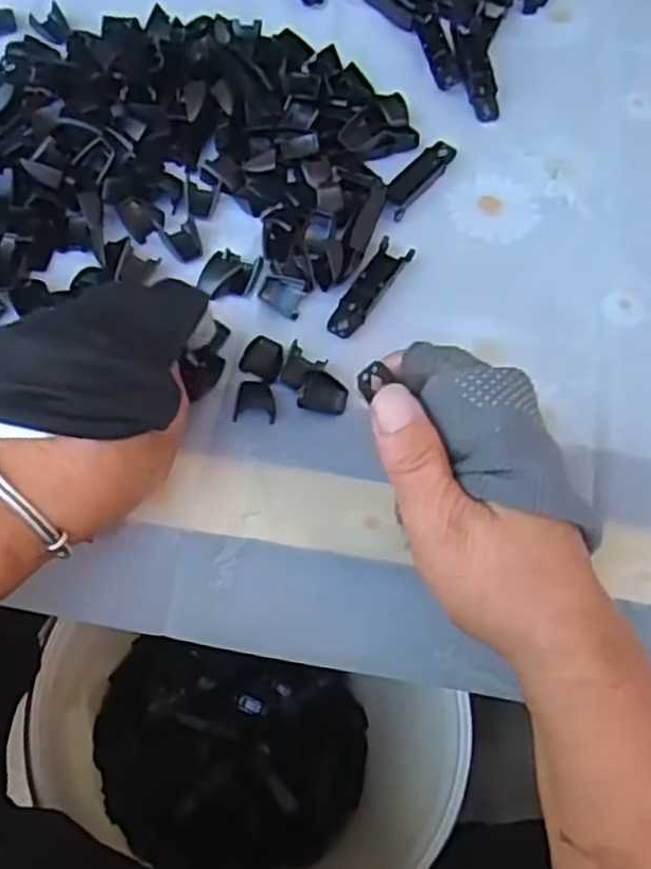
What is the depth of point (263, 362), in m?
0.37
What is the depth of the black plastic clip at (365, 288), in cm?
39.2
